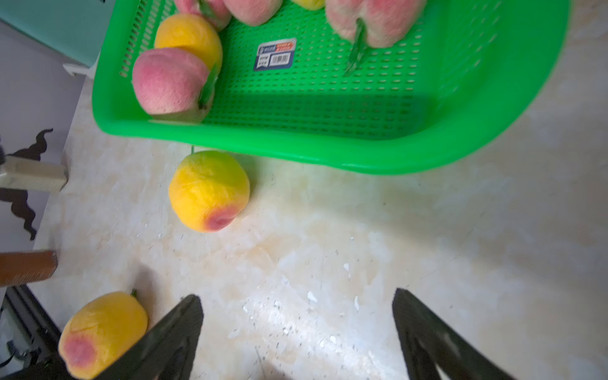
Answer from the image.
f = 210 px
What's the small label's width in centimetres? About 3.5 centimetres.
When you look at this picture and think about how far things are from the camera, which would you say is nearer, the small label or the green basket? The green basket.
